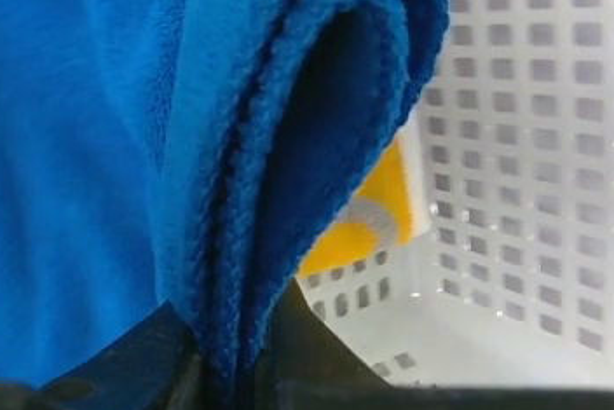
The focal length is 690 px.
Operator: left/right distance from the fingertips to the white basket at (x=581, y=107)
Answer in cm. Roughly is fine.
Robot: It's 9cm right.
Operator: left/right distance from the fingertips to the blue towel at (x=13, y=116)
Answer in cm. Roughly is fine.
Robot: It's 6cm left.
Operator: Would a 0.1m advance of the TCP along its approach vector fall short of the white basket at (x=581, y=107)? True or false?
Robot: false
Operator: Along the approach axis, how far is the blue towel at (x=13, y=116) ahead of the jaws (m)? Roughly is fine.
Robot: It's 0.04m.
